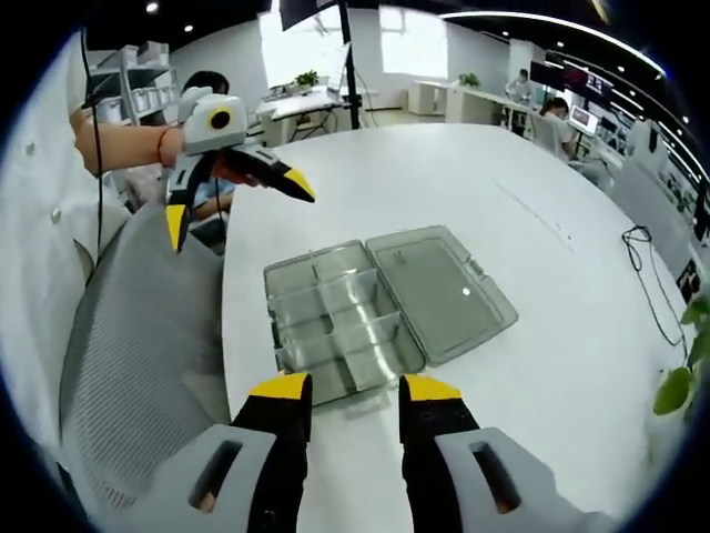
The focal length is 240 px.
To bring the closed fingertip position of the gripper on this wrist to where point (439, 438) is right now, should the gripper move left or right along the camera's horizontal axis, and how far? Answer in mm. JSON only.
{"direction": "right", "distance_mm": 23}

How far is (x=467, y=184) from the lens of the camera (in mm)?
436

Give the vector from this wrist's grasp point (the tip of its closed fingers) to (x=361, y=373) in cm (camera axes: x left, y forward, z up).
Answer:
(-0.1, 8.6, -3.7)

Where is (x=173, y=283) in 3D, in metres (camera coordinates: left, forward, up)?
(0.233, 0.234, -0.015)

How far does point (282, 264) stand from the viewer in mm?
254

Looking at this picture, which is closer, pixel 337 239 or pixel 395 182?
pixel 337 239

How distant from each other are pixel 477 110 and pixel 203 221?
3.997 metres

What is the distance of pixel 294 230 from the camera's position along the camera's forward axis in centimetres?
36.7

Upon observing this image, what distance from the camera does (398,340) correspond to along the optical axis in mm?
221

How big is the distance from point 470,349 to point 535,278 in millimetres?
186

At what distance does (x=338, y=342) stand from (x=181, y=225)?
0.183 m

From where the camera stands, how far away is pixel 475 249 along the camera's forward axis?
311mm

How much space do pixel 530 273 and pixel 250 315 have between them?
0.387 metres

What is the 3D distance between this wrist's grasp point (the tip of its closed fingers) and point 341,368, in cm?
9.9

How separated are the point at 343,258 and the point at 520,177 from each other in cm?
54.9

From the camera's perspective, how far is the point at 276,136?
2.580 metres

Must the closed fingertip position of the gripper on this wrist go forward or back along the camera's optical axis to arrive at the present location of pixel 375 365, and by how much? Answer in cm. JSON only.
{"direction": "forward", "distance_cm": 9.1}

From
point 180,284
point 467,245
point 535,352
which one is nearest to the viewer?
point 535,352

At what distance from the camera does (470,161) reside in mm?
523

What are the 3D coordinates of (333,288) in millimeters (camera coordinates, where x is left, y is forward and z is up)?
(22, 231, -16)

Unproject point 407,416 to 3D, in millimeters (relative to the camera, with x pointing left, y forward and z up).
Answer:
(-20, 76, -56)

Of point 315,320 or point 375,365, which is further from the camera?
point 315,320

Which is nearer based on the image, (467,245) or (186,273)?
(186,273)

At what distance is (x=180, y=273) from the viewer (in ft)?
0.821

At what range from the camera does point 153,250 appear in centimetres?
21.5

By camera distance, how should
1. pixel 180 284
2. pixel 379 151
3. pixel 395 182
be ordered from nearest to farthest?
1. pixel 180 284
2. pixel 395 182
3. pixel 379 151

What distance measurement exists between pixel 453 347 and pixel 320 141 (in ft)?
2.385
